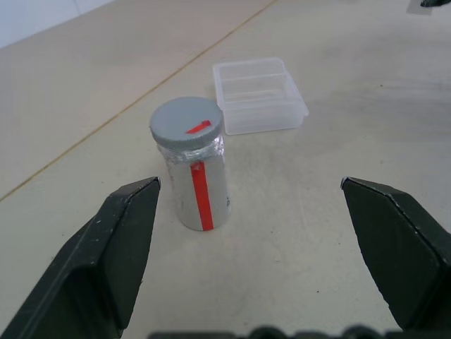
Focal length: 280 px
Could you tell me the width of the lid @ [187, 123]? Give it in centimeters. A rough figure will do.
Approx. 5 centimeters

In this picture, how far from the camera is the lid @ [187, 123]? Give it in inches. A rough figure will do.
Approx. 7 inches

